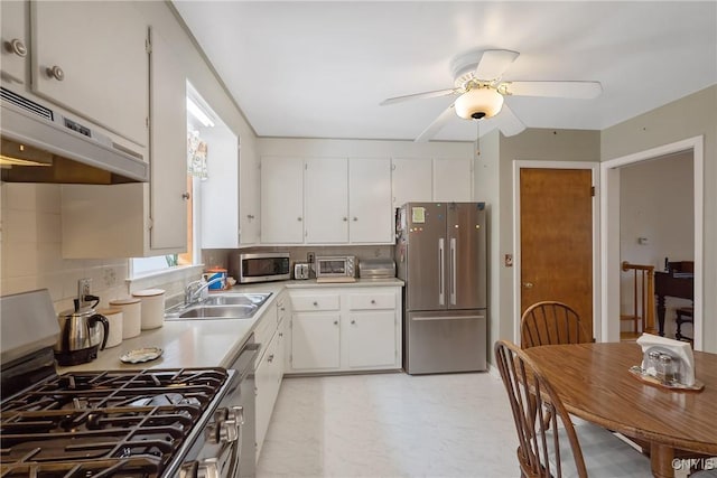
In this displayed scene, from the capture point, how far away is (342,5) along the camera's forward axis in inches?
58.2

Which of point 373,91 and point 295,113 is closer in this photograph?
point 373,91

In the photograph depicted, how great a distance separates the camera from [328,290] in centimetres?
319

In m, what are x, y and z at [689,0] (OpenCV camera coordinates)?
(1.47, -1.06, 1.45)

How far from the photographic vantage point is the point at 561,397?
1.24 meters

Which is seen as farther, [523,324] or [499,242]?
[499,242]

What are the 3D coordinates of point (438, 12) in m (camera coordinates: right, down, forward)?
(0.37, -1.05, 1.53)

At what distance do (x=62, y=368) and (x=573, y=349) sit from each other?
2.27 metres

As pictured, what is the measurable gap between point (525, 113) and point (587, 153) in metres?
0.91

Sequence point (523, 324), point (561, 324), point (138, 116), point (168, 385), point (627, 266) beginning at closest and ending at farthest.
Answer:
point (168, 385) → point (138, 116) → point (523, 324) → point (561, 324) → point (627, 266)

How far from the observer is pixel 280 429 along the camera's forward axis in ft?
7.55

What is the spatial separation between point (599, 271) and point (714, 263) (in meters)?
0.89

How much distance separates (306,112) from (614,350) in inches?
104

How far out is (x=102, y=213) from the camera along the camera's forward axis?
1226 mm

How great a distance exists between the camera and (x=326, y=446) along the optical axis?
2.12 metres

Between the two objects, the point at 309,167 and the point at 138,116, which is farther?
the point at 309,167

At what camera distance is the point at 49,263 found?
1.16 meters

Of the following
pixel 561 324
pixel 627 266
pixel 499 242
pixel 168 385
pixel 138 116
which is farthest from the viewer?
pixel 627 266

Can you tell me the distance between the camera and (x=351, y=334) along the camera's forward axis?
3.20m

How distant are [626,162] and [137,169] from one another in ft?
12.1

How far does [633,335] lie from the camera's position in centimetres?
445

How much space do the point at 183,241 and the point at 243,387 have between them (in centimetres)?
73

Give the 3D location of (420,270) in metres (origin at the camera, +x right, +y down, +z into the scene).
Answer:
(0.60, 0.30, 3.18)
